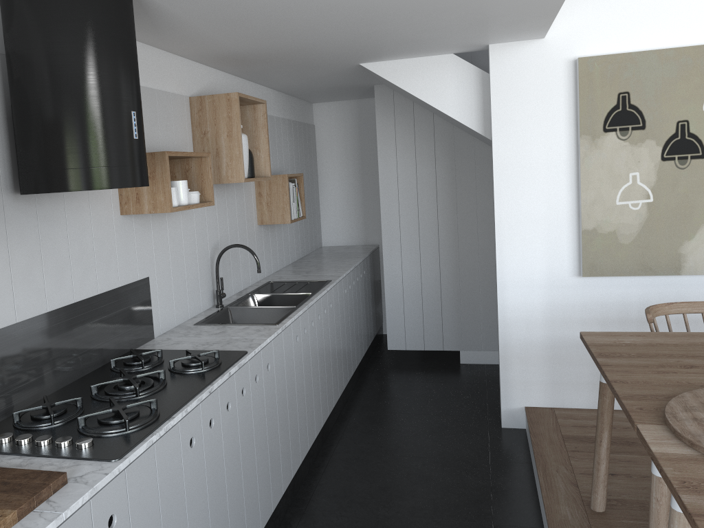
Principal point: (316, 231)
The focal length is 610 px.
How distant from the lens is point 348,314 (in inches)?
174

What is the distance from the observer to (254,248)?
13.8ft

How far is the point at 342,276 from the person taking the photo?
4258 millimetres

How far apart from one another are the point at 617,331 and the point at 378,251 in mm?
2629

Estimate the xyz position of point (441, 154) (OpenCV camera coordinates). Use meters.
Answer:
(0.98, -0.61, 4.80)

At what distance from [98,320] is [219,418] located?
0.67 m

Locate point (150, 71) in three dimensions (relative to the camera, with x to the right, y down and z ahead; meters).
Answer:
(-0.81, -0.78, 2.95)

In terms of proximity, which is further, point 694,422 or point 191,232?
point 191,232

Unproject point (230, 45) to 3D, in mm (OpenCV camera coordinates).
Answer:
(-438, -940, 3063)

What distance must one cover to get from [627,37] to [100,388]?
316cm

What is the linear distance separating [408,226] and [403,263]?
0.31 meters

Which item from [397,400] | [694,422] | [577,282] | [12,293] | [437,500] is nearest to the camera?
[694,422]

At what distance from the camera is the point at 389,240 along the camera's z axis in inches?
196

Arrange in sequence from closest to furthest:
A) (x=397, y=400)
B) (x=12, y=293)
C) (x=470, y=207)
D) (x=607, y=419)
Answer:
1. (x=12, y=293)
2. (x=607, y=419)
3. (x=397, y=400)
4. (x=470, y=207)

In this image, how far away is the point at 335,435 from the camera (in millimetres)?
3755

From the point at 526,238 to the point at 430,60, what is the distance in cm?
123

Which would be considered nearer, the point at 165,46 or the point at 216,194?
the point at 165,46

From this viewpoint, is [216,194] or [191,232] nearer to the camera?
[191,232]

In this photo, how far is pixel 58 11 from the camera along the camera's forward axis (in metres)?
1.84

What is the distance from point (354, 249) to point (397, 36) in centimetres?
276

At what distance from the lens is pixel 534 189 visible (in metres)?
3.52

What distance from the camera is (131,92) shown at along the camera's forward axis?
2.00 m

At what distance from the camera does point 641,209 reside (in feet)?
10.9
